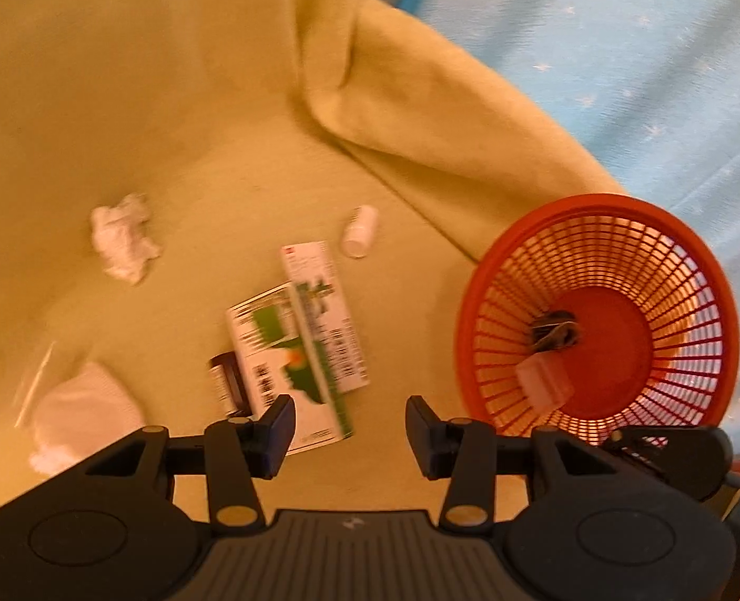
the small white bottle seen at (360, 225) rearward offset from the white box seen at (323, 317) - 52 mm.
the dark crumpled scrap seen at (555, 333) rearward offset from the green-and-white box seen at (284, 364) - 95 mm.
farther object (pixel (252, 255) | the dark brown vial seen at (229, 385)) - Pixel (252, 255).
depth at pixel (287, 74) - 326 mm.
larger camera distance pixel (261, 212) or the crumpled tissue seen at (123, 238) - Pixel (261, 212).
